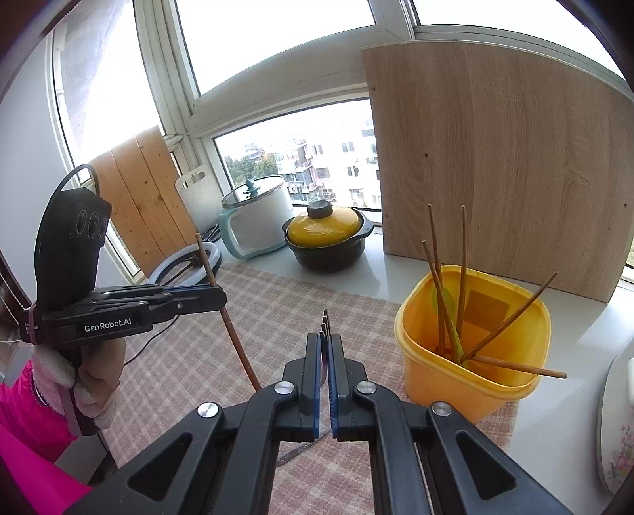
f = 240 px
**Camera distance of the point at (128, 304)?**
The point at (128, 304) sits about 118 mm away.

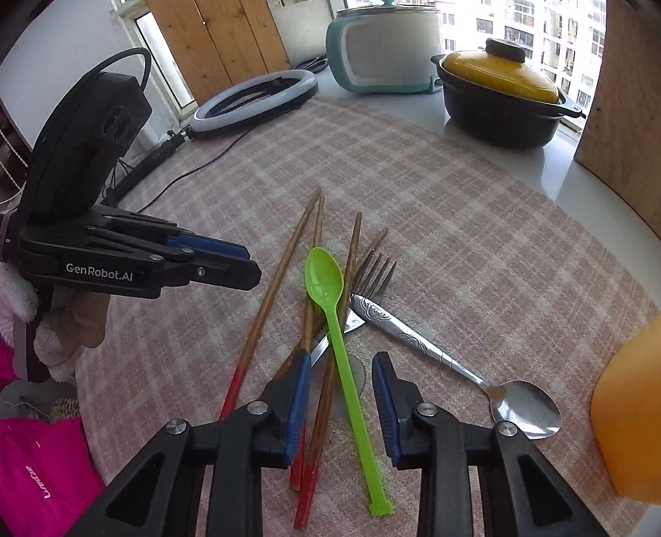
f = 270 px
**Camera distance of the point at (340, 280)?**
The point at (340, 280) sits about 176 mm away.

